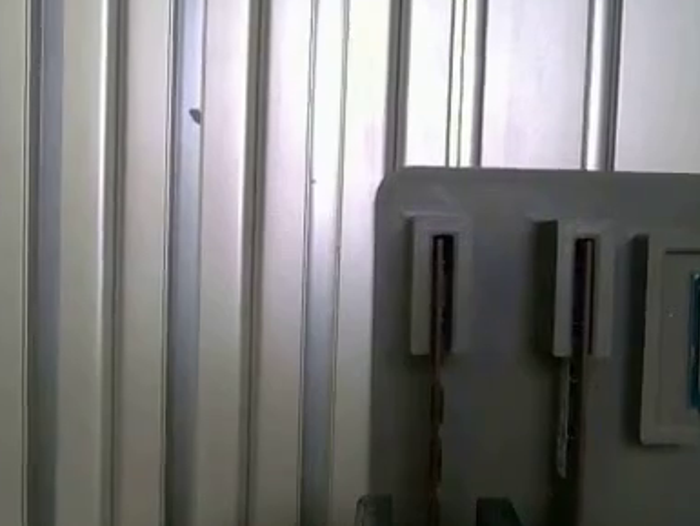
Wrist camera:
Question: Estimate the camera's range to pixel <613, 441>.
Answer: The photo places pixel <613, 441> at a depth of 197 millimeters.

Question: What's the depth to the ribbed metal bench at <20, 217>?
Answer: The depth of the ribbed metal bench at <20, 217> is 208 millimeters.

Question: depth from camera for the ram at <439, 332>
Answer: The photo places the ram at <439, 332> at a depth of 184 millimeters.

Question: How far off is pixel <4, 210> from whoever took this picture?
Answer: The distance from the camera to pixel <4, 210> is 208 millimeters.

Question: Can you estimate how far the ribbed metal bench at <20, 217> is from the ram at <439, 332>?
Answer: Taking depth into account, the ram at <439, 332> and the ribbed metal bench at <20, 217> are 122 millimeters apart.

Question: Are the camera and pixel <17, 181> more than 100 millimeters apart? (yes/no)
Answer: yes

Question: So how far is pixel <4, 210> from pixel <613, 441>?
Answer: Going straight from pixel <4, 210> to pixel <613, 441> covers 184 millimeters.

